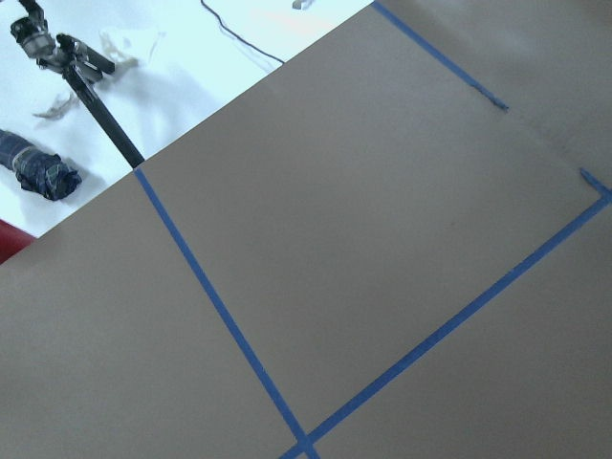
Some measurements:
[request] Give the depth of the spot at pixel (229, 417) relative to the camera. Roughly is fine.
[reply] Maybe 0.45 m.
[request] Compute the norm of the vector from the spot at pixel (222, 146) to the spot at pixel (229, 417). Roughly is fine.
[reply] Approximately 0.32 m.
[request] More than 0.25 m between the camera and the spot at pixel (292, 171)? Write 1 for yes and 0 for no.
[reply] 1
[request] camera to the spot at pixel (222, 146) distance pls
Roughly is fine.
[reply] The depth is 0.57 m.
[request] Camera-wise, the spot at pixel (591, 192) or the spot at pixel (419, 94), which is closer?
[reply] The spot at pixel (591, 192), I think.
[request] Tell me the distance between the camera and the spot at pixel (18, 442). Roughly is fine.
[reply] I'd say 0.48 m.
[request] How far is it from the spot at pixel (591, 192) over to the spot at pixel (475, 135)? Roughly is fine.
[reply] Approximately 0.14 m.
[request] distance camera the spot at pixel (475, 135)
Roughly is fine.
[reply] Around 0.52 m.
